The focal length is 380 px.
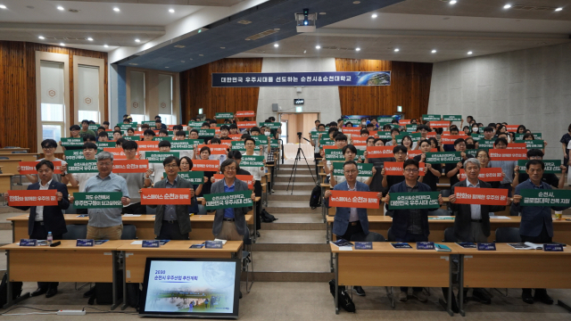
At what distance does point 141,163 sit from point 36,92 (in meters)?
10.0

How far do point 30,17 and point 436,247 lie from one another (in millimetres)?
11613

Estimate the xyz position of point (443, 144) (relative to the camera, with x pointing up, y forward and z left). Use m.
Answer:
(0.36, 8.25, -3.44)

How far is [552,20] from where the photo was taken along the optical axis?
10.1 meters

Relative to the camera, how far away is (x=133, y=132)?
9.71 m

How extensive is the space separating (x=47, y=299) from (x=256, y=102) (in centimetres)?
1291

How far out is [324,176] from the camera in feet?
26.0

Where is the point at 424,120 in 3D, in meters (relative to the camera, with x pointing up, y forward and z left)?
(1.23, 11.79, -4.31)

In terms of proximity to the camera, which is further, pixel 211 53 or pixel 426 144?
pixel 211 53

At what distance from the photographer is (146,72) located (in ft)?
51.1

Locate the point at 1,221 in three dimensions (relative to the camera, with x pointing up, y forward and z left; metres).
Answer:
(-1.08, 6.70, 5.02)

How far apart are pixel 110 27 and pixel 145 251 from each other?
30.2 ft

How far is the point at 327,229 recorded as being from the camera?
19.0 ft

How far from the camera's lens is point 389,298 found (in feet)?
14.7

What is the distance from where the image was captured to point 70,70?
13555 millimetres

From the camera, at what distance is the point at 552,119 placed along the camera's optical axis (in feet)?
41.8

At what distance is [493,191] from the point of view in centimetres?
418

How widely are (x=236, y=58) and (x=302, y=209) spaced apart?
427 inches

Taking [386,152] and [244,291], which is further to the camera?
[386,152]

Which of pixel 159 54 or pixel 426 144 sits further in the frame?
pixel 159 54

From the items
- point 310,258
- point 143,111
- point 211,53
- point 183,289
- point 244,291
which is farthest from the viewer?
point 143,111

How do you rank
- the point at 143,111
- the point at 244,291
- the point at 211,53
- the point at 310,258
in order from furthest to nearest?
the point at 143,111 > the point at 211,53 > the point at 310,258 > the point at 244,291

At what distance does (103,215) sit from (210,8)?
22.9 ft
